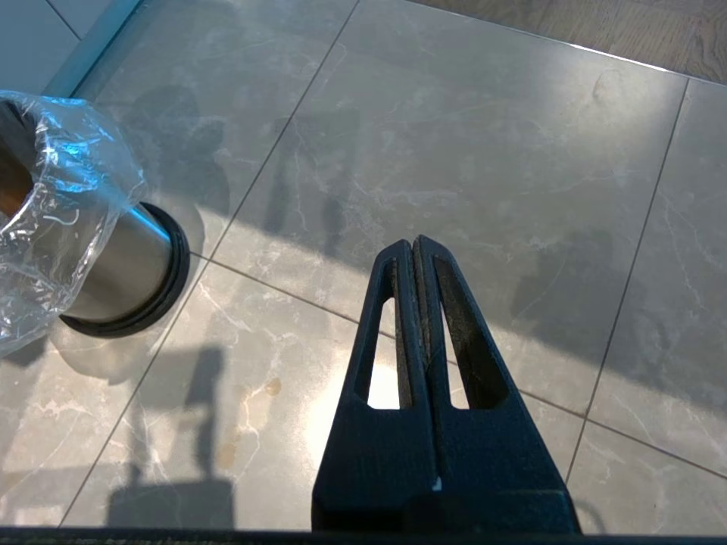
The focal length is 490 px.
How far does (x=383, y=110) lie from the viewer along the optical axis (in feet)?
2.594

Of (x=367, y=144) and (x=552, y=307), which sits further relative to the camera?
(x=367, y=144)

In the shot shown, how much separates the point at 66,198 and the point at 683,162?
807mm

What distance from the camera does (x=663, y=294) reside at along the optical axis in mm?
643

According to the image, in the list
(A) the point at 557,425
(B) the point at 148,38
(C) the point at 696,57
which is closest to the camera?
(A) the point at 557,425

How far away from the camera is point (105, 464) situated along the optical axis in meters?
0.657

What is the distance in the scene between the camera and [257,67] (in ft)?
2.765

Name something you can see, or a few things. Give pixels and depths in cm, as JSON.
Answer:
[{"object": "bin", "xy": [122, 264], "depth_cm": 62.0}]

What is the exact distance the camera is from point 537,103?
2.503 ft

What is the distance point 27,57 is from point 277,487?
713 mm

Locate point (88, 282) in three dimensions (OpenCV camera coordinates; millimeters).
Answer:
(-336, 13, 597)

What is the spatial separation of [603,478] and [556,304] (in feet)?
0.734

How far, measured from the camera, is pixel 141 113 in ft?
2.742

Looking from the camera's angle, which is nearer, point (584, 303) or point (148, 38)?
point (584, 303)

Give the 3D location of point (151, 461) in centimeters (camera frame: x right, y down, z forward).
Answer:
(-28.5, 25.5, 65.2)

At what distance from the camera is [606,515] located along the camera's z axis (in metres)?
0.568

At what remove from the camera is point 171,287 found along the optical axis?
71.4cm

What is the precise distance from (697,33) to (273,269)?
2.587ft
